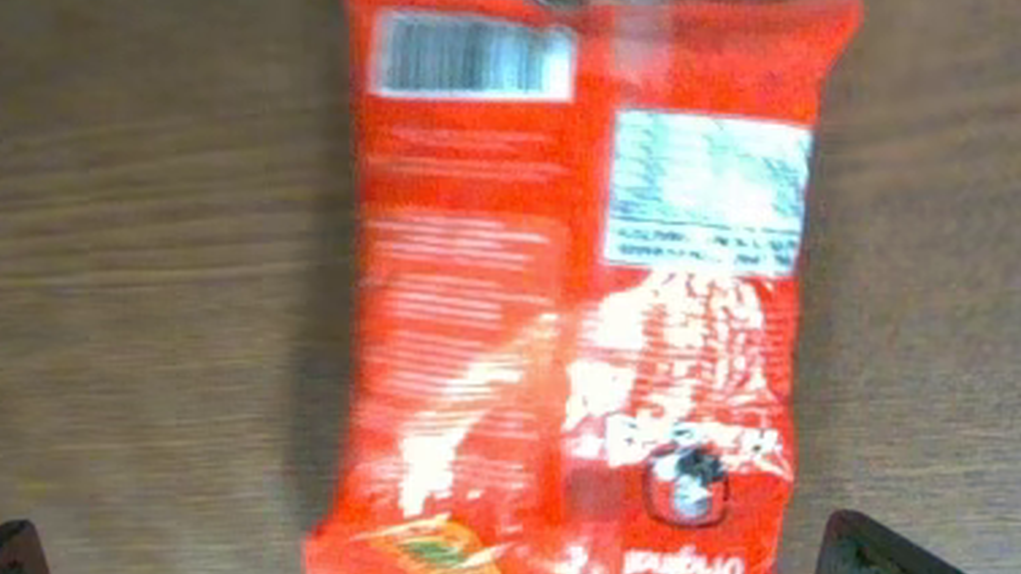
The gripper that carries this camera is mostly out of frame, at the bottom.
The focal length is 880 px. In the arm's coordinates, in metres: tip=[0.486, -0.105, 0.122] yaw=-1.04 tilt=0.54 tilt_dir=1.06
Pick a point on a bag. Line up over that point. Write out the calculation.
Bag: pixel (548, 537)
Where the gripper would land: (556, 423)
Offset right in the image ≈ -0.002 m
Offset up in the image ≈ -0.025 m
Image right, in the arm's axes = (cos(yaw), sin(yaw)) = (cos(-1.04), sin(-1.04)) = (0.506, -0.862)
Image up, in the arm's axes = (-sin(yaw), cos(yaw)) = (0.862, 0.506)
Move = offset right × image right + offset up × image up = -0.002 × (0.506, -0.862) + (-0.025) × (0.862, 0.506) = (-0.023, -0.011) m
New position = tip + move = (0.486, -0.105) + (-0.023, -0.011) = (0.463, -0.116) m
Distance to move = √((-0.023)² + (-0.011)²) = 0.025 m
Lined up to begin with (within 0.02 m)? 0.025 ≥ 0.02, so no
